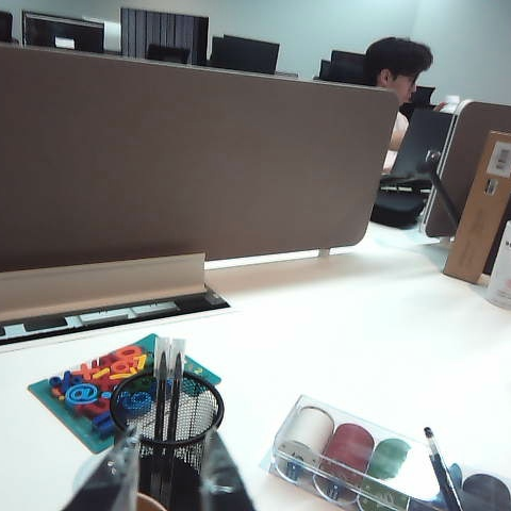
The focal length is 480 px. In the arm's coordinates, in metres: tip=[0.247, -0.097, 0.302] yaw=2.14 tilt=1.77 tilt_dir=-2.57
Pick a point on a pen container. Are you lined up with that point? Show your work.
Pen container: pixel (168, 416)
Spot straight below the gripper: below the picture
Error right in the picture ≈ -0.024 m
Error up in the picture ≈ 0.270 m
Picture right, in the arm's axes = (cos(yaw), sin(yaw)) = (cos(2.14), sin(2.14)) = (-0.539, 0.842)
Picture up, in the arm's axes = (-sin(yaw), cos(yaw)) = (-0.842, -0.539)
Move = error right × picture right + error up × picture up = -0.024 × (-0.539, 0.842) + 0.270 × (-0.842, -0.539) = (-0.214, -0.166) m
Target = tip + move = (0.247, -0.097) + (-0.214, -0.166) = (0.033, -0.263) m
Length of the move = √((-0.214)² + (-0.166)²) = 0.271 m
Lined up (within 0.02 m)? 0.271 ≥ 0.02, so no
